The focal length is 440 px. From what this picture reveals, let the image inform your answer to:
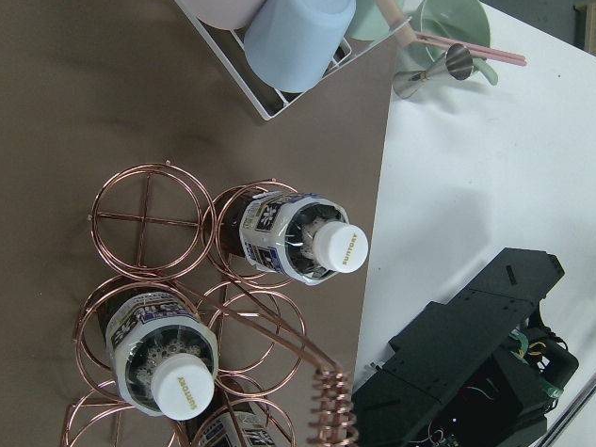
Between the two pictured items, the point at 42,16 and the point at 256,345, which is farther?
the point at 256,345

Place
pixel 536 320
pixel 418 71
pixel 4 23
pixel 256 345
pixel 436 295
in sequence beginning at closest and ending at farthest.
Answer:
pixel 4 23
pixel 256 345
pixel 418 71
pixel 436 295
pixel 536 320

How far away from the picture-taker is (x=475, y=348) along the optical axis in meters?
0.550

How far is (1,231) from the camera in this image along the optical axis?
37.7cm

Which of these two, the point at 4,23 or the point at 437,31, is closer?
the point at 4,23

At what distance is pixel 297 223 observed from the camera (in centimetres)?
31.0

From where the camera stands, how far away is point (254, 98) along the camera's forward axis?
460 millimetres

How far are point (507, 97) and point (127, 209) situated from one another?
65.3 centimetres

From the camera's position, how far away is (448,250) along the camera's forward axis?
27.93 inches

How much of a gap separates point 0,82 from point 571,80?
0.903 meters

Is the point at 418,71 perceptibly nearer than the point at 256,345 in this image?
No

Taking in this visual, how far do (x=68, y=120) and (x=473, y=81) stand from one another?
610 millimetres

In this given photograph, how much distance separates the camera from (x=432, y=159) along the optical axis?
69.1cm

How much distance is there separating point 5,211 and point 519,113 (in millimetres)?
772

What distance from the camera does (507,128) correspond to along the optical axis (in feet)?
2.480

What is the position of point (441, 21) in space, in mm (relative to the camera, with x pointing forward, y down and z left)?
(670, -310, -219)

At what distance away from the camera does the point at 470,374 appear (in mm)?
526

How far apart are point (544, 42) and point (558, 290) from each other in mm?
456

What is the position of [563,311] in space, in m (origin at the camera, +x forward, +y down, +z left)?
(0.828, 0.166, -0.503)

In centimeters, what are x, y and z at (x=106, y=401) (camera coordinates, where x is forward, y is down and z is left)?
(41.6, 17.0, 18.2)

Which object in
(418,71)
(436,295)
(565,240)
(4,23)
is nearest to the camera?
(4,23)

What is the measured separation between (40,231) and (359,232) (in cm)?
28.7

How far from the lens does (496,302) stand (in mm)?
613
